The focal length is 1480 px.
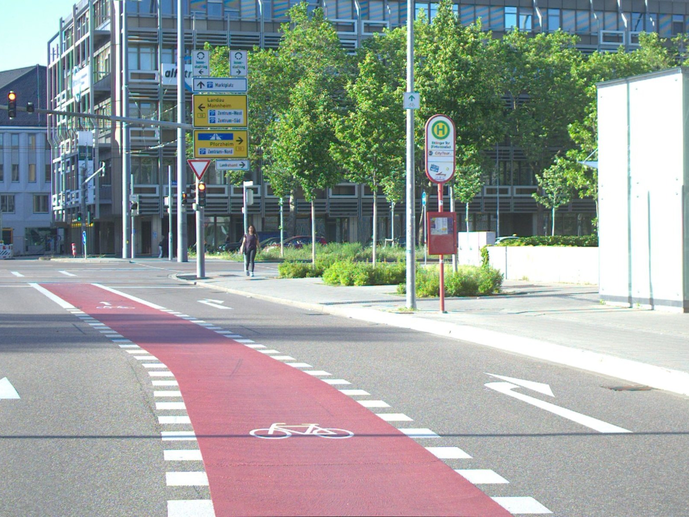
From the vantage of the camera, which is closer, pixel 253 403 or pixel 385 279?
pixel 253 403

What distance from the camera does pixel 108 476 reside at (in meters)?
9.10

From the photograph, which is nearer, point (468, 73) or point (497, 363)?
point (497, 363)

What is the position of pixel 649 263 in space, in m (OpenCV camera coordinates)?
(5.56, 0.10, 26.92)

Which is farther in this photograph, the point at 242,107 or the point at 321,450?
the point at 242,107

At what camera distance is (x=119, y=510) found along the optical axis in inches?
315

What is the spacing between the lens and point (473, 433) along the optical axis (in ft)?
37.1

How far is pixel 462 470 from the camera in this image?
9.57 metres

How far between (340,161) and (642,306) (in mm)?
22087

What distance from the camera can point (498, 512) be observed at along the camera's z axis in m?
8.14

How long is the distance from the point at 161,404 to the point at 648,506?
5537 mm

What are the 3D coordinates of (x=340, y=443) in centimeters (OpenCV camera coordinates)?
(-3, 133, 1062)

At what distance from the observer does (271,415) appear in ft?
40.6

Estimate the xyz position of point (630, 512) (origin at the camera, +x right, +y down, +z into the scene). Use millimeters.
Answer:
(1590, 1402, 8220)

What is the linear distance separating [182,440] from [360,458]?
148 cm

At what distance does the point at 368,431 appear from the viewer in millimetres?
11344

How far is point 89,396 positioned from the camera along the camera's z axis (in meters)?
13.5

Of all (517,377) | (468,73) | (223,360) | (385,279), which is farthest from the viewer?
(385,279)

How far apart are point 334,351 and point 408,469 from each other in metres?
9.69

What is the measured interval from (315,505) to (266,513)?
346 millimetres

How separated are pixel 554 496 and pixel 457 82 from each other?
25.5 metres

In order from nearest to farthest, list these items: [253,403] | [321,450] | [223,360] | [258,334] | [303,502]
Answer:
[303,502] → [321,450] → [253,403] → [223,360] → [258,334]

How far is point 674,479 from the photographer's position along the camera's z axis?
9.38 metres
